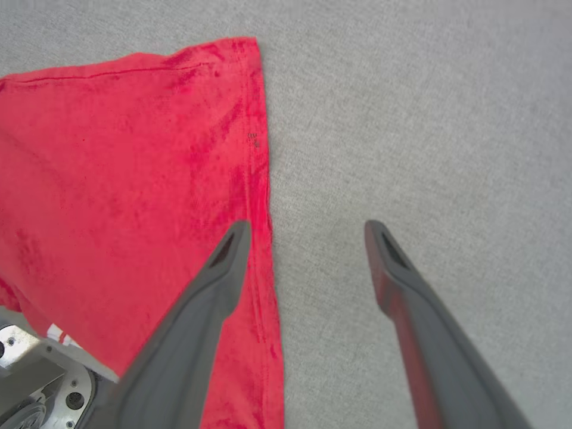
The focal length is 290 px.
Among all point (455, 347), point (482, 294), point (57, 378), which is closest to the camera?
point (455, 347)

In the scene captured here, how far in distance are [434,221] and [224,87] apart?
0.19m

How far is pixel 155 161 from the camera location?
224 millimetres

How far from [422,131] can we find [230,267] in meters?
0.20

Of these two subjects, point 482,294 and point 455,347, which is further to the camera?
point 482,294

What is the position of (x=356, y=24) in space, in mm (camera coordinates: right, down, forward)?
(57, -154, 228)

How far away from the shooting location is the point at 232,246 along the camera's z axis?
9.2cm

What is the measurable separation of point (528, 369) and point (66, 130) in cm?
41.1

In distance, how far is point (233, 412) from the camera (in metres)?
0.22

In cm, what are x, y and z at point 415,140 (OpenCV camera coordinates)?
(10.2, -5.8, 22.2)

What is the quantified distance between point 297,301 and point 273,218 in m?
0.07

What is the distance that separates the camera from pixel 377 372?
21.8 centimetres

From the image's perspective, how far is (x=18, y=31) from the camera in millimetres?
234

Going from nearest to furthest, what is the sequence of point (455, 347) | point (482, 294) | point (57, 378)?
point (455, 347) < point (482, 294) < point (57, 378)

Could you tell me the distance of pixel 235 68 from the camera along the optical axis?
22.2 centimetres

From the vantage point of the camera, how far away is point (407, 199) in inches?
8.68

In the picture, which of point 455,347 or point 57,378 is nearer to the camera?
point 455,347

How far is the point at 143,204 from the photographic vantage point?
0.736 ft

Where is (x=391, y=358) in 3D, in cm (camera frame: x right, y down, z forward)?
(8.1, 11.1, 21.9)

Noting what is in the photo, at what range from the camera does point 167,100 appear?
22.4 cm

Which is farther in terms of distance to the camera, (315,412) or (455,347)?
(315,412)

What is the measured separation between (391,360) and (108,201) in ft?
0.81

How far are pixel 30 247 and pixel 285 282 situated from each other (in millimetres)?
195
